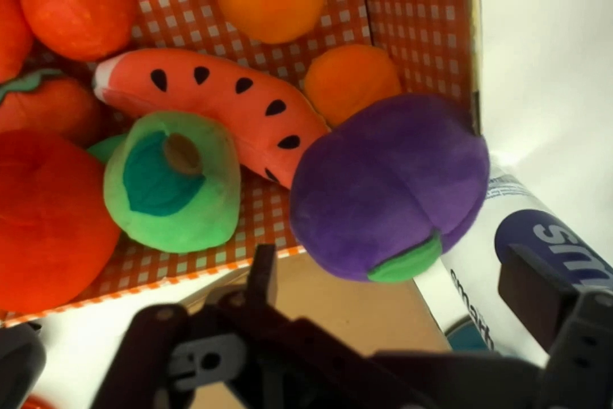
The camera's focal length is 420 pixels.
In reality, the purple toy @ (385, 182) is 3.0 in wide.
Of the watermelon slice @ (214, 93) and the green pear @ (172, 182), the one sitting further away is the watermelon slice.
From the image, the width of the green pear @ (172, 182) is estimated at 2.3 in.
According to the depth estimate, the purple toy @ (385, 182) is 5.7 in from the camera.
